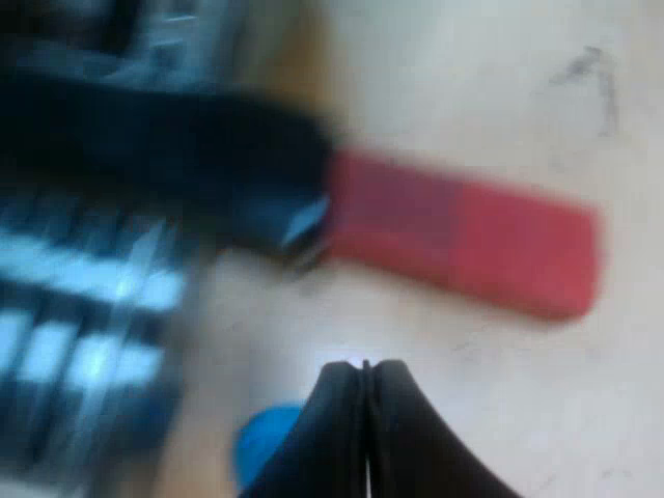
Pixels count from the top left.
Question: does the camera sit more than 28 in from the worktop @ [466, 82]
Answer yes or no.
Answer: No

Question: The tamper @ [265, 440] is how far from the camera, in inches? A rough figure will do. Just the number.
Answer: 10

Question: In terms of depth, which comes first from the camera: point [335, 252] or point [197, 117]?
Answer: point [197, 117]

Question: Let me know whether point [50, 126] is farther from the camera than 20 in. Answer yes or no.
Answer: No

Question: How far from the camera would you say point [628, 250] is, in inches? A rough figure will do. Just the number.
Answer: 13

Question: I want to know how far point [267, 445] is from the camera. Give it in inches. A rough figure will do. Just the number.
Answer: 10

Question: Can you measure the tamper @ [265, 440] to the worktop @ [466, 82], in inches? A rough figure will do. Just the number.
Answer: 8

Question: Report the point-to-point distance between point [628, 250] and point [335, 252]. Give it in inches. A rough figure will do. Just the number.
Answer: 6

